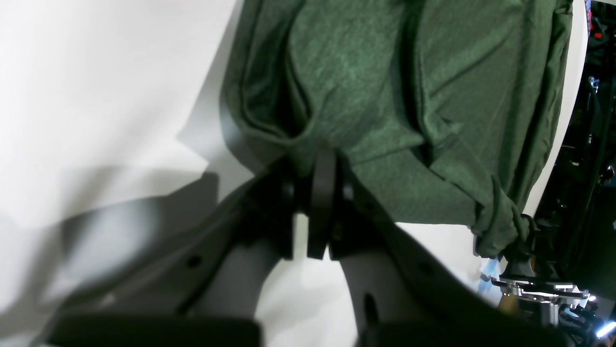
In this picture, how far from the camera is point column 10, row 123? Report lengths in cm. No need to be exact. 8
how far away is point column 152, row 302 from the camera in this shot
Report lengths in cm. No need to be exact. 5
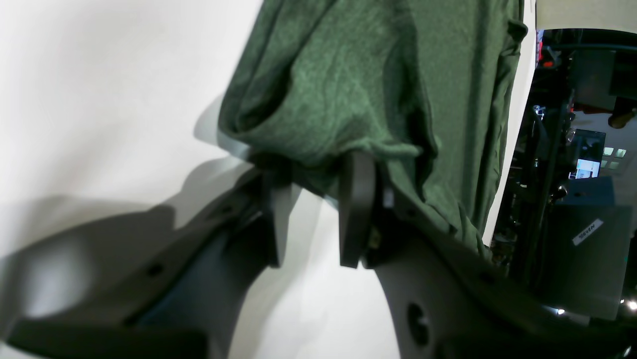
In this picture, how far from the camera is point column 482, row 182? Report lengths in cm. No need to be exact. 43
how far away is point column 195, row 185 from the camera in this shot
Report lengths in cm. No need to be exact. 10
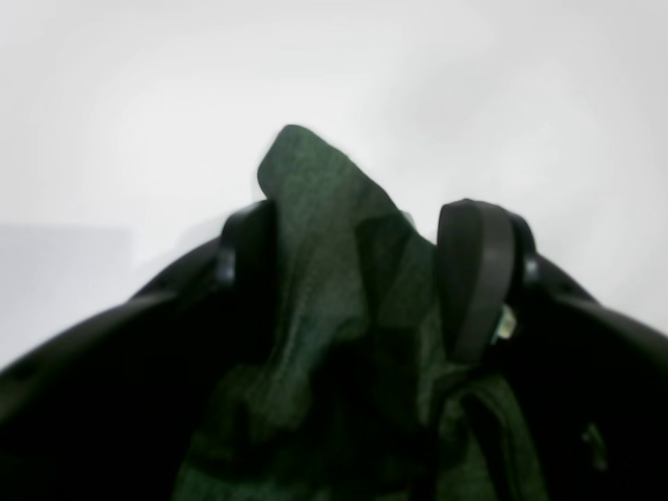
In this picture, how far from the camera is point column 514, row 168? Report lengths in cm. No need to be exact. 13
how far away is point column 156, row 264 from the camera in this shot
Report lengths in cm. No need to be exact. 11
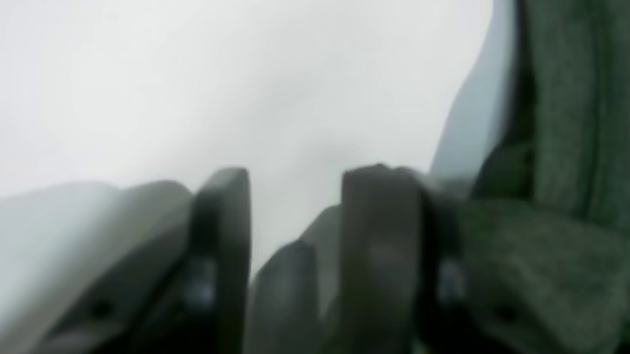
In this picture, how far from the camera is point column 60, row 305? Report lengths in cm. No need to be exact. 13
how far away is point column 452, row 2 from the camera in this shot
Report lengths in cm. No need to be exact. 17
